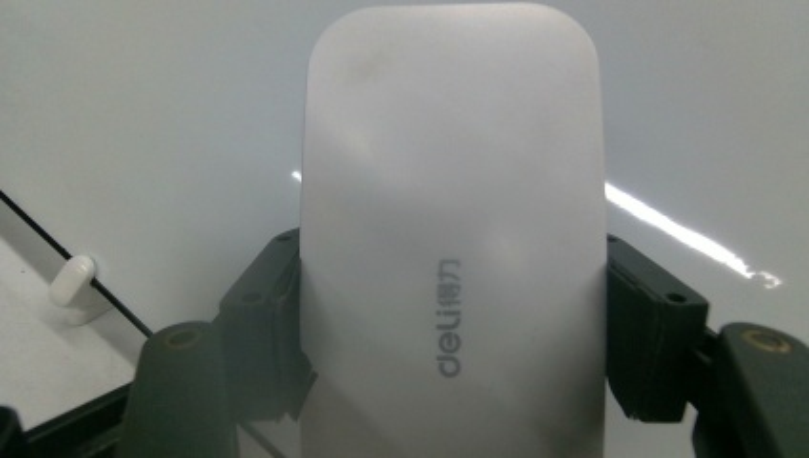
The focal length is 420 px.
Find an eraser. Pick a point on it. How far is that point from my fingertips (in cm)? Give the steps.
Where the fingertips would meet: pixel (436, 252), depth: about 11.2 cm
Eraser: pixel (453, 239), depth: about 7.4 cm
Forward = object depth - fingertip depth = 7.4 - 11.2 = -3.8 cm
Right of the fingertips: about 0.0 cm
Down from the fingertips: about -0.5 cm
Distance = sqrt(forward^2 + right^2 + down^2) = sqrt((-3.8)^2 + 0.0^2 + (-0.5)^2) = 3.8 cm
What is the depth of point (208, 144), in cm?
16.6
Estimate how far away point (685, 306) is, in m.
0.063
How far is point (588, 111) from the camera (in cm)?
7.7
